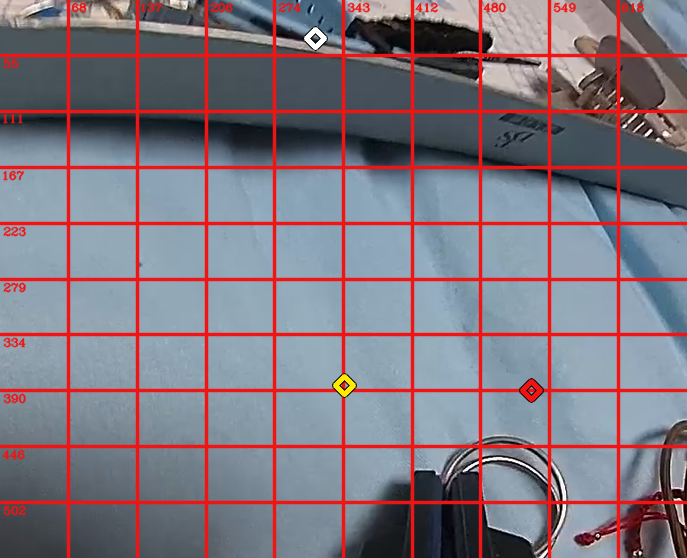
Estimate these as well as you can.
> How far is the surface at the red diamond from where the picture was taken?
approx. 126 mm
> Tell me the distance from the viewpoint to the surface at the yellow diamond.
approx. 113 mm
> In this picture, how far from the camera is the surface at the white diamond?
approx. 131 mm
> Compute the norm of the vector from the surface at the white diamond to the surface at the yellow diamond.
approx. 85 mm
